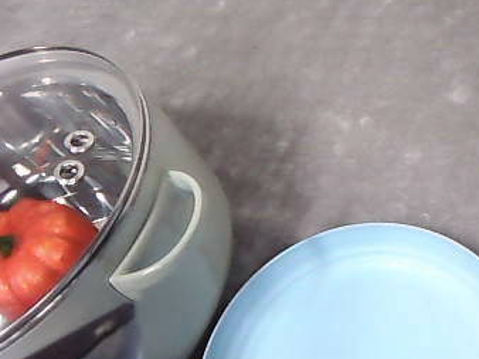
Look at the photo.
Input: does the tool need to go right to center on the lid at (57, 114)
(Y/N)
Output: N
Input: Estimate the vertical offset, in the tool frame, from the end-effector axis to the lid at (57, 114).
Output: down: 1.4 inches
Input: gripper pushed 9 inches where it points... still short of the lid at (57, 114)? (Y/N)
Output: Y
